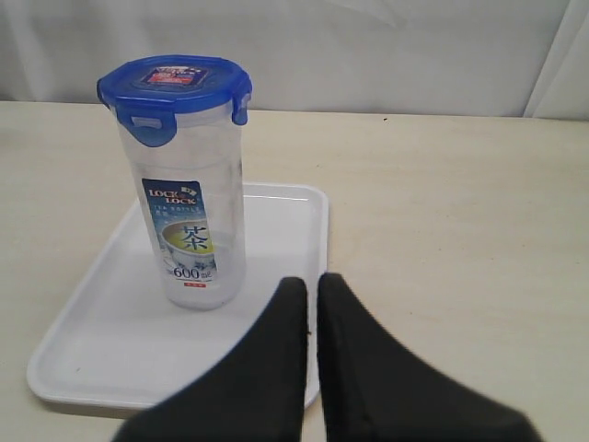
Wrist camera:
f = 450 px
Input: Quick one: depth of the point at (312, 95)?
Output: I'd say 70.9cm.
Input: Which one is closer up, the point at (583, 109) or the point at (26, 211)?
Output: The point at (26, 211) is closest.
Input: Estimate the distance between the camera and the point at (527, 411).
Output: 30.1cm or so.
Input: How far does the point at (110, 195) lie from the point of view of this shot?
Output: 51.0cm, roughly.
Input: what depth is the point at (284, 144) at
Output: About 62.0cm from the camera.
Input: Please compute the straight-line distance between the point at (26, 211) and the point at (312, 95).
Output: Roughly 42.4cm.
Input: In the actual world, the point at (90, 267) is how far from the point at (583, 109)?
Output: 69.6cm
